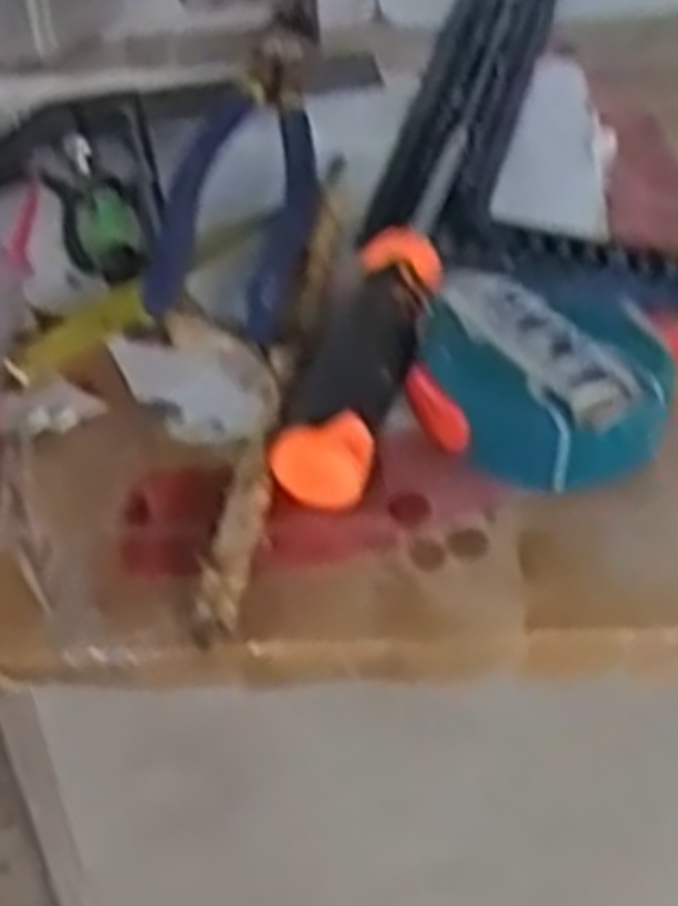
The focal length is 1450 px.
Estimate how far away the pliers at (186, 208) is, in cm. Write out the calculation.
Edges: (298, 62), (155, 319)
Real size parallel to the image plane ≈ 11.0 cm
Apparent size = √((298 − 155)² + (319 − 62)²) = 294 px
Depth = focal length × real size / apparent size = 1450 × 11.0 / 294 = 54.3 cm
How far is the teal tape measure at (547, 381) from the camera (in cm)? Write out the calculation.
Edges: (420, 365), (675, 367)
Real size parallel to the image plane ≈ 8.1 cm
Apparent size = √((675 − 420)² + (367 − 365)²) = 255 px
Depth = focal length × real size / apparent size = 1450 × 8.1 / 255 = 46.1 cm
